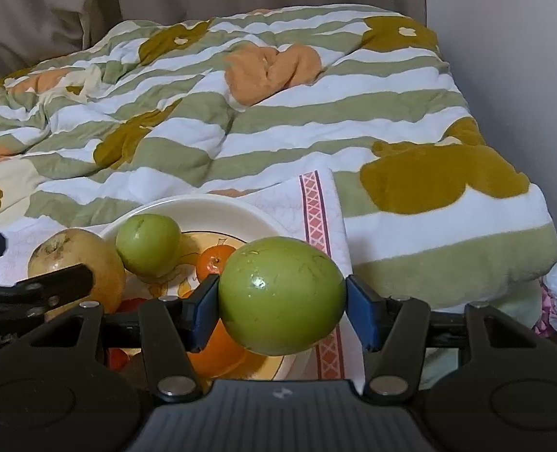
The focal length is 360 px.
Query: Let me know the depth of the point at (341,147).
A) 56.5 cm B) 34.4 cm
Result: A
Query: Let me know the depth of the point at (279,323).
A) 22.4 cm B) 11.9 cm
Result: B
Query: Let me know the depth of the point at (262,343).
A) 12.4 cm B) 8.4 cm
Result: A
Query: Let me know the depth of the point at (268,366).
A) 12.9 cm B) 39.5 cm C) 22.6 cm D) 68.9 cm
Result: C
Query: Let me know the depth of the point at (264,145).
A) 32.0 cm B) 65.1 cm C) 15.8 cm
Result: B
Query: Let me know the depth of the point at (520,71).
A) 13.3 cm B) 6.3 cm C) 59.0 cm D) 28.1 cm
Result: C
